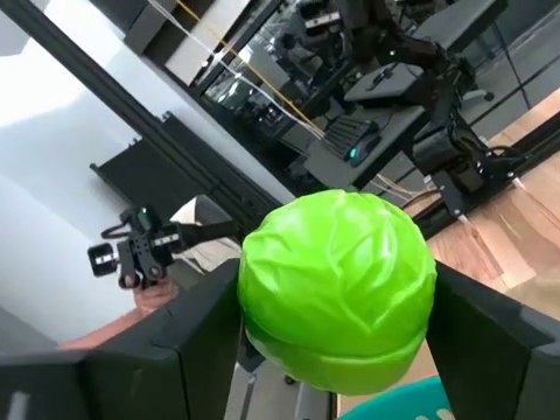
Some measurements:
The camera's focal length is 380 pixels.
Checking the round green cabbage at (340, 291) against the point at (389, 137), the one with less depth is the round green cabbage at (340, 291).
The distance from the camera to the point at (545, 167) comes out to 602 millimetres.
The distance from the camera to the point at (172, 93) is 3484 millimetres.
By my estimate, the point at (19, 159) is 2886 millimetres from the camera.
In camera coordinates, the point at (550, 173) has a depth of 586 millimetres.
Relative to the camera, the point at (349, 34) sits at a depth of 533 millimetres.
